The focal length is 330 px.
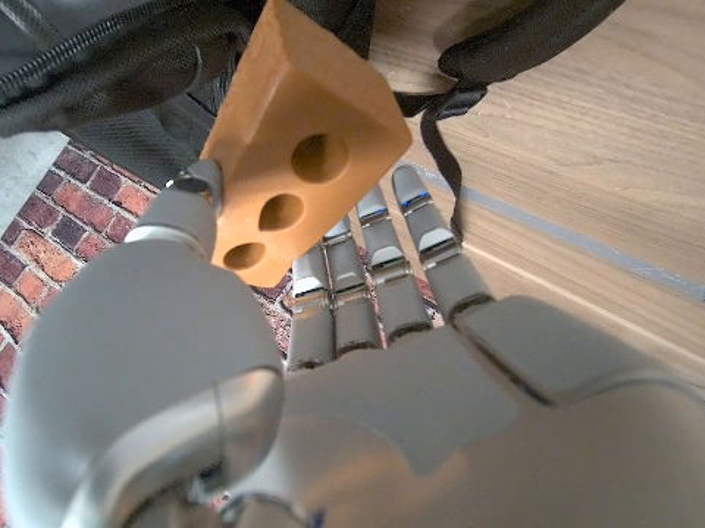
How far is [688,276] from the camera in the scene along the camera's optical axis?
0.329 m

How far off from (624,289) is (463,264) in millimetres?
365

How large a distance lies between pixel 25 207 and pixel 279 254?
0.990 m

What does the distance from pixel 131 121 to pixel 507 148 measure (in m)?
0.369

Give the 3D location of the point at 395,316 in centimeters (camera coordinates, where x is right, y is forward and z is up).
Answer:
(1.4, 11.5, -1.7)

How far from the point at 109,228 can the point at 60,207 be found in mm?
164

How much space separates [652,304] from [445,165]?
25.5 centimetres

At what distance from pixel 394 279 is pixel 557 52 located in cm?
17.6

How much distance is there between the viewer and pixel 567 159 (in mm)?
291

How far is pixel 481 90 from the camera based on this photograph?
0.247 meters

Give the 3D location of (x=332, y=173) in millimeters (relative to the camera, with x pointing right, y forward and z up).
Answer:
(-8, 117, 29)

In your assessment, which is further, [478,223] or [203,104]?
[478,223]

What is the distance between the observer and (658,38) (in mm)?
206

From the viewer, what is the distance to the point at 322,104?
0.311 ft

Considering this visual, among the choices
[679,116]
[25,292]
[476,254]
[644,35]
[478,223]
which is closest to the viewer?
[644,35]

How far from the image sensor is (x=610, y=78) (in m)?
0.232

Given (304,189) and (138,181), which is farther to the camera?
(138,181)

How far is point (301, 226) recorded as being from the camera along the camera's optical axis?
130 millimetres

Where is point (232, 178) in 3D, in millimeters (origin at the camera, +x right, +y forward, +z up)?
(-40, 104, 26)

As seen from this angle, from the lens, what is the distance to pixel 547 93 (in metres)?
0.256

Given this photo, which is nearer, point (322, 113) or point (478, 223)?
point (322, 113)

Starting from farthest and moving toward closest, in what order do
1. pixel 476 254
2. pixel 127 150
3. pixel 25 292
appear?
1. pixel 25 292
2. pixel 476 254
3. pixel 127 150

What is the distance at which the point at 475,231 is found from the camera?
428mm
